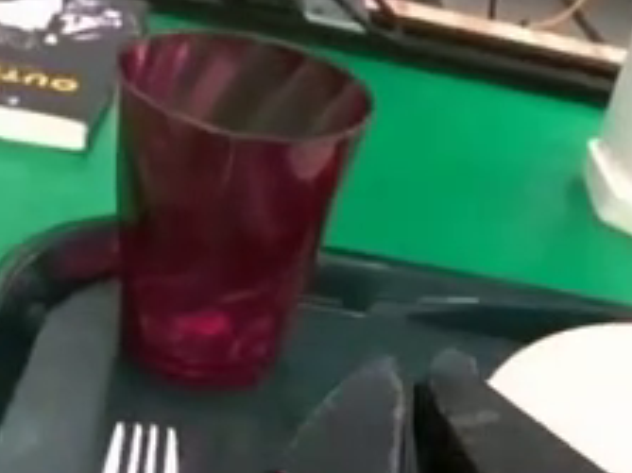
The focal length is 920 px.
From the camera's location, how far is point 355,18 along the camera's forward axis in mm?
738

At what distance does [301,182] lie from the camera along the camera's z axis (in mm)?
302

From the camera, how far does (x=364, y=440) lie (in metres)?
0.081

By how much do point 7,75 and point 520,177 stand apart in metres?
0.319

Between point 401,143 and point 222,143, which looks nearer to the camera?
point 222,143

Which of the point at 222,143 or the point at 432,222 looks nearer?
the point at 222,143

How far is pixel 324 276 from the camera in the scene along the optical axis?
1.361ft

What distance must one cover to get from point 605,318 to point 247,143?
0.689ft

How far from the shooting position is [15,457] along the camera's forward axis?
0.307 meters

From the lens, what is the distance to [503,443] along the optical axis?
0.080 m

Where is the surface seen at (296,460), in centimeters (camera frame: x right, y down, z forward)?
(-0.2, 1.9, 7.7)

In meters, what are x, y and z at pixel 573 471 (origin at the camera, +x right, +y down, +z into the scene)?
(0.021, 0.019, 0.074)

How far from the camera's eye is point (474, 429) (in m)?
0.083

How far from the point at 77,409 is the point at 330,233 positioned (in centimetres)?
18.9

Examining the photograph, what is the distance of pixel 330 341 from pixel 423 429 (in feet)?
1.001

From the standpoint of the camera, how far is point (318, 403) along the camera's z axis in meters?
0.361

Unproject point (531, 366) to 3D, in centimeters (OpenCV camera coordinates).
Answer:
(8.1, 4.9, 34.3)

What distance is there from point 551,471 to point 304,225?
0.245 meters

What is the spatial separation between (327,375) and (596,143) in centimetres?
30.4

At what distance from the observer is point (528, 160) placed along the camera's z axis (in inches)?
24.45
